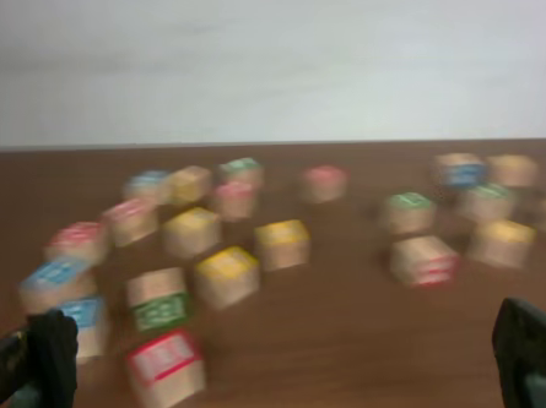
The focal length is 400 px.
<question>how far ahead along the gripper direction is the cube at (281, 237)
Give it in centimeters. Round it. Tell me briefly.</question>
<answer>Around 24 cm forward.</answer>
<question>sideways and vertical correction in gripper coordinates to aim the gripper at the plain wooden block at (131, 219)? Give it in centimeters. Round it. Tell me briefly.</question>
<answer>Move 14 cm left and 13 cm down.</answer>
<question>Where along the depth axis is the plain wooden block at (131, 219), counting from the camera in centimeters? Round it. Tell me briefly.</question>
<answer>It's roughly 40 cm from the lens.</answer>
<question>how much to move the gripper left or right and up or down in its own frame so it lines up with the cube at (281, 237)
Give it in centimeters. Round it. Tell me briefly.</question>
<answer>The gripper should go 1 cm right and 13 cm down.</answer>
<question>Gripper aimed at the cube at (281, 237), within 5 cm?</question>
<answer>No</answer>
